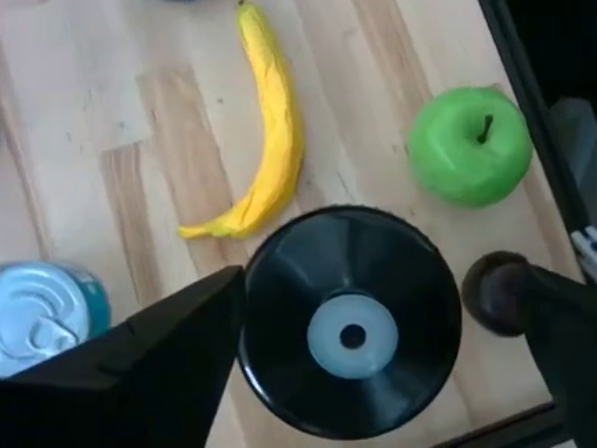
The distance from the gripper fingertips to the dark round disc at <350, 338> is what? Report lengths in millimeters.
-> 17 mm.
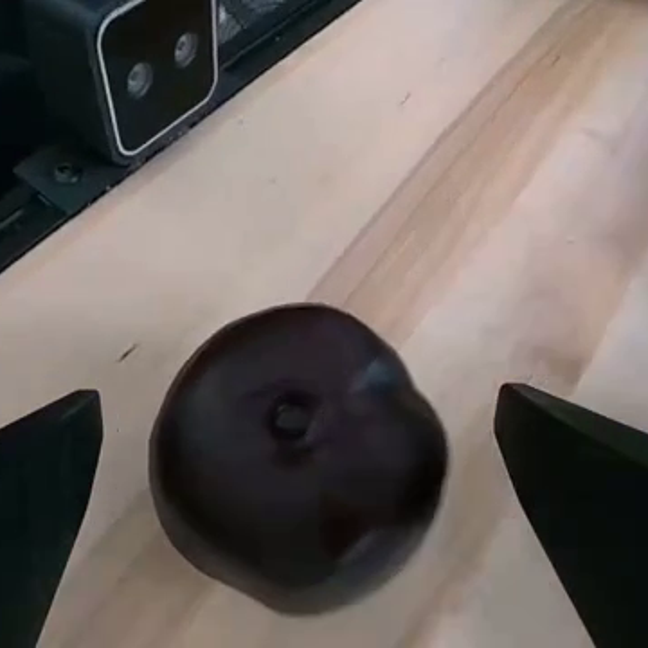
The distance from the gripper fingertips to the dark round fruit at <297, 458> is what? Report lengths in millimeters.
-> 16 mm.
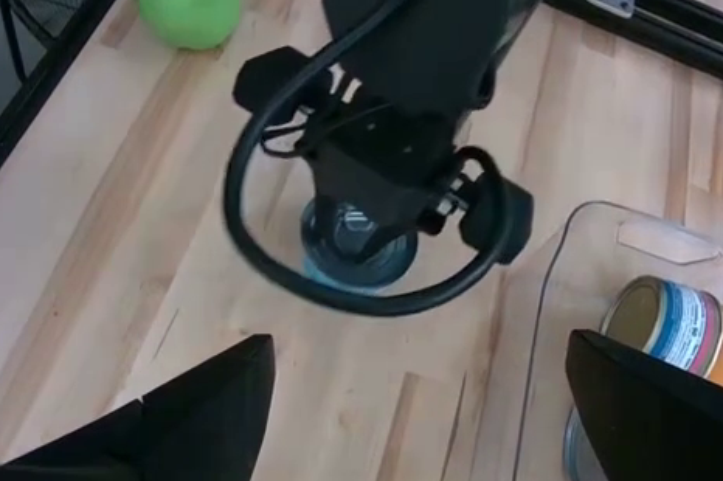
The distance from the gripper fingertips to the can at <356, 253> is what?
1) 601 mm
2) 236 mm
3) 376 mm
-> 2
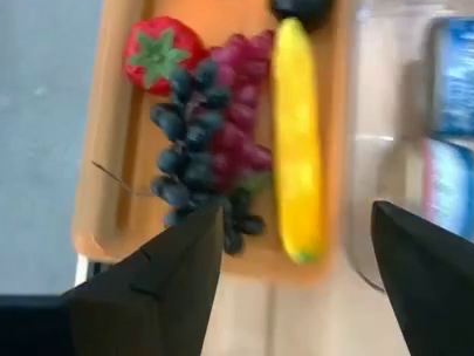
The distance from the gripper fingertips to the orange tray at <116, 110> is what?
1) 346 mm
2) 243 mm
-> 2
